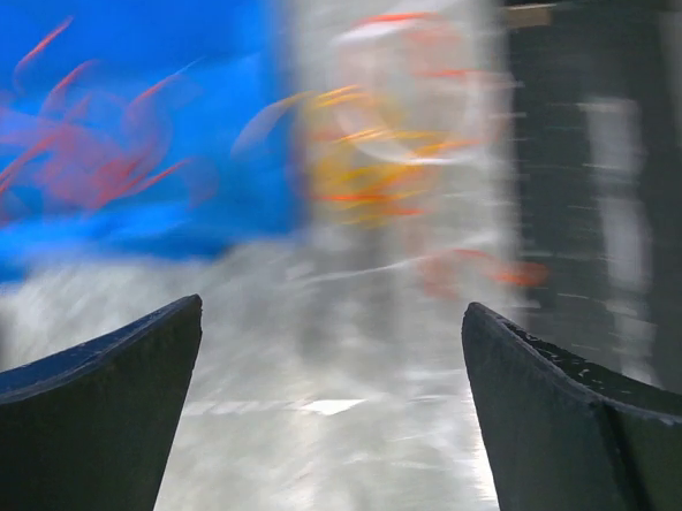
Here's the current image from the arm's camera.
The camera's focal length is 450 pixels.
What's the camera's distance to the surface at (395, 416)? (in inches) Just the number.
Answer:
10.8
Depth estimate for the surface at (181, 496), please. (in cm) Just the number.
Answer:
28.0
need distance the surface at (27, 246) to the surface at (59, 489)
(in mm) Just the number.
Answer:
152
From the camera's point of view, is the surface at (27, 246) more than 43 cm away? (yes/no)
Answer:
No.
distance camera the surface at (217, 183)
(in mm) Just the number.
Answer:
300
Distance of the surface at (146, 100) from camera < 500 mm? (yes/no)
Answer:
Yes.
